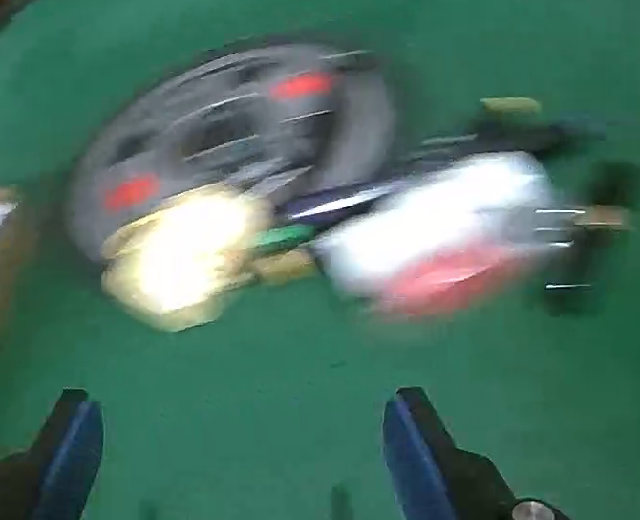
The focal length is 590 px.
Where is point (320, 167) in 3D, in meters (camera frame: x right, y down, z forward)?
(0.001, -0.047, 0.305)

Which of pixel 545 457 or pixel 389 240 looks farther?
pixel 389 240

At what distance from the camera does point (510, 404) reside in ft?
0.666

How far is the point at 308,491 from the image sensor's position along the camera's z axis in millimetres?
201

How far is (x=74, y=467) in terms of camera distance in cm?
9.3

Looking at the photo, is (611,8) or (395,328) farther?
(611,8)

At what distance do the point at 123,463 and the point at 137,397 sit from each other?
0.031 metres

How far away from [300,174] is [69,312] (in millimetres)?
140

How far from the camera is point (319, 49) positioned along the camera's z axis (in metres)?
0.384

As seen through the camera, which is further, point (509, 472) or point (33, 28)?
point (33, 28)

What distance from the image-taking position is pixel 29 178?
381 millimetres

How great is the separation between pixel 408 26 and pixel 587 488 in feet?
1.009

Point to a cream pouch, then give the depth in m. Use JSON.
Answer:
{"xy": [183, 250], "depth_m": 0.261}

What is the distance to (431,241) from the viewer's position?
0.742 ft

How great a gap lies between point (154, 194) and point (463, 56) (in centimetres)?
20.3

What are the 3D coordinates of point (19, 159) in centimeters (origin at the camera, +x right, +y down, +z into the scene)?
(-22.5, -7.7, 40.3)

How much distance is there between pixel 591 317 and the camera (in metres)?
0.214

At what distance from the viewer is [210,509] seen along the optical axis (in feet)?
0.668
